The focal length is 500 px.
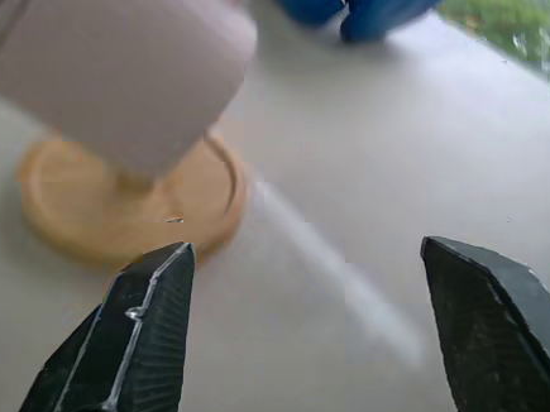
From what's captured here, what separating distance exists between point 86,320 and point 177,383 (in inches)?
0.73

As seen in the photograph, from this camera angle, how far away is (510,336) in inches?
2.66

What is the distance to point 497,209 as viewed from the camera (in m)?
0.31

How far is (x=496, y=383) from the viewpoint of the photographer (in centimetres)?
7.1

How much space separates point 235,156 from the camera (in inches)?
11.54

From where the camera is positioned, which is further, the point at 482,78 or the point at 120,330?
the point at 482,78

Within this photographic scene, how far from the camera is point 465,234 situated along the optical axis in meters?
0.29

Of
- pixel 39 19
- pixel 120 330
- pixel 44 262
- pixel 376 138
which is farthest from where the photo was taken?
pixel 376 138

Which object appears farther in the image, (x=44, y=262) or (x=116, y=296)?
(x=44, y=262)

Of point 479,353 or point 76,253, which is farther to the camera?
point 76,253

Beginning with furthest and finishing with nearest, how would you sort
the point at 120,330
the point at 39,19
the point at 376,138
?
the point at 376,138, the point at 39,19, the point at 120,330

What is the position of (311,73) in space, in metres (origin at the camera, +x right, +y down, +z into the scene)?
(0.028, -0.104, 0.391)

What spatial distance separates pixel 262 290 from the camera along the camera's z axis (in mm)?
240

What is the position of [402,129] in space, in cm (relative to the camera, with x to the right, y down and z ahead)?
(9.1, -5.5, 35.8)

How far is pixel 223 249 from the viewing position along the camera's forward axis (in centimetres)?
25.1

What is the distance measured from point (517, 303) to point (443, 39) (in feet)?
1.49

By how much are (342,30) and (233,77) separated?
0.29 m

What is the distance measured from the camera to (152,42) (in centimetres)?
15.8

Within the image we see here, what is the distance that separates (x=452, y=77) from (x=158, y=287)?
0.41 meters

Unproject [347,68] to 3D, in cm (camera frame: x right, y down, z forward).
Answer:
(5.8, -11.1, 40.5)

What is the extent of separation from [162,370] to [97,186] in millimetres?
195

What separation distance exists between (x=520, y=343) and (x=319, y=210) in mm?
219

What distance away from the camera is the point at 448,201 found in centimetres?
31.0
